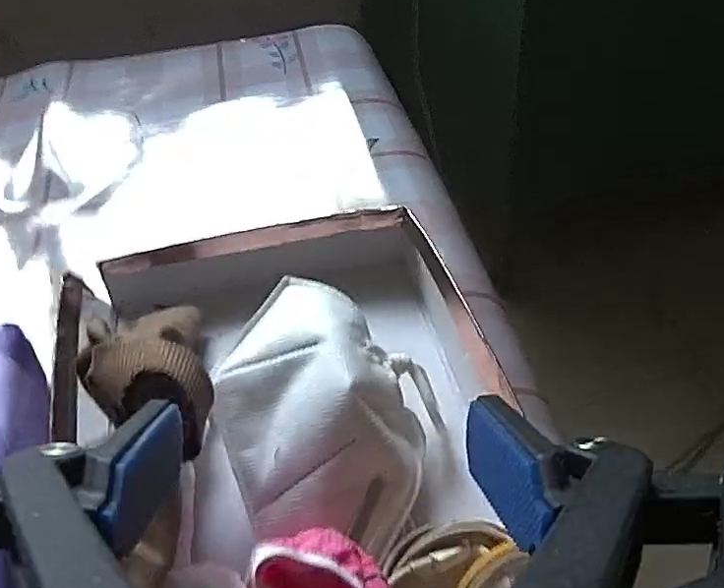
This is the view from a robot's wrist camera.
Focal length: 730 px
* **estimated depth of pixel 639,346:** 91.6 cm
* **farther of pixel 358,162 and pixel 435,480:** pixel 358,162
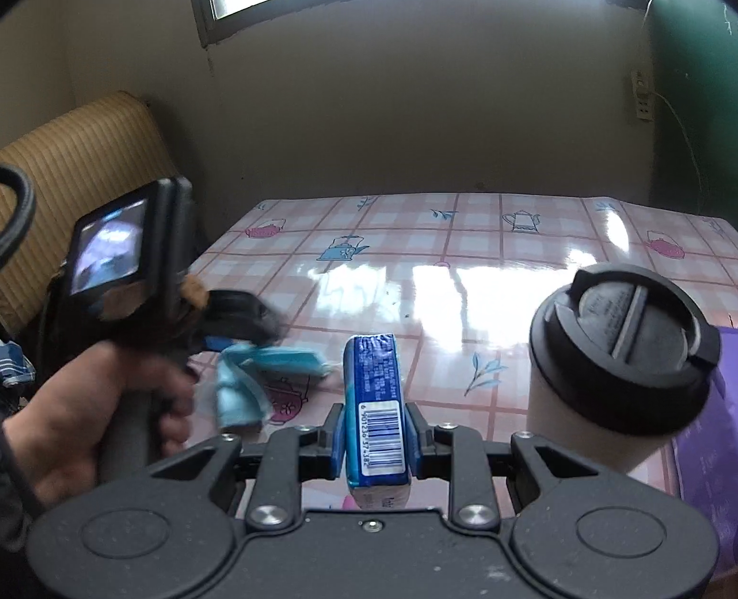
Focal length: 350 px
* **estimated depth of pixel 162,384:** 15.7 cm
* **farther of pixel 601,498 and pixel 157,241:** pixel 157,241
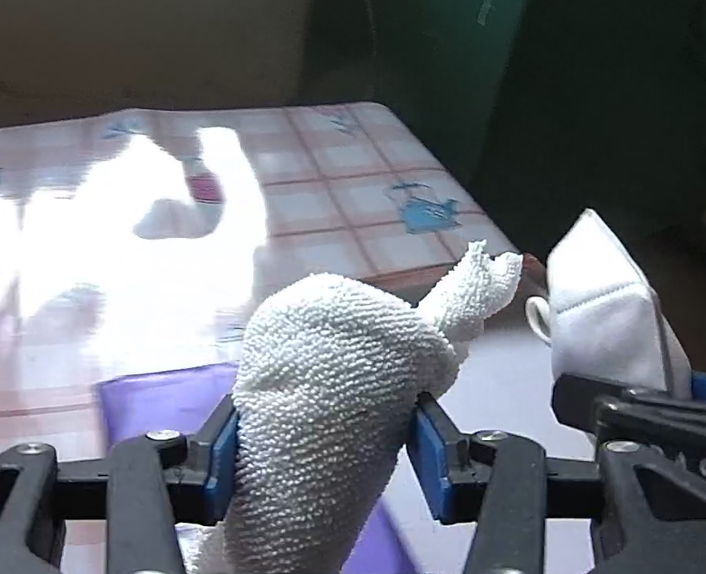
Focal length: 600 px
* **estimated depth of pixel 604,84:** 80.2 cm
* **farther of pixel 532,397 and pixel 501,58:** pixel 501,58
